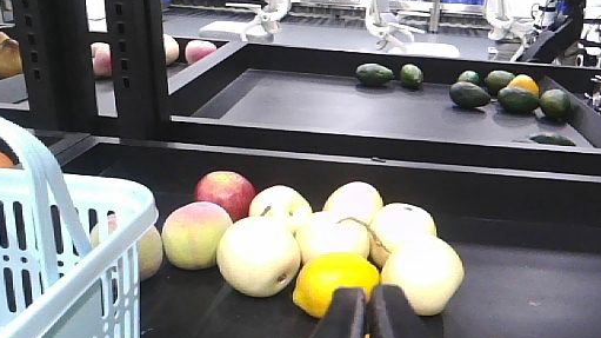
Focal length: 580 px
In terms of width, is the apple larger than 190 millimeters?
No.
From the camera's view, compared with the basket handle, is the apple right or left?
Right.
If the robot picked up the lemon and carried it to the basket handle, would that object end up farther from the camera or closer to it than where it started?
Closer.
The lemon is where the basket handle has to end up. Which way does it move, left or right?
Right.
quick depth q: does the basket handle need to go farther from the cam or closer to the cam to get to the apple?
Farther.
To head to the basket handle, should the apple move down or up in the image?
Up.
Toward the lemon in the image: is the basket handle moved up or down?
Down.
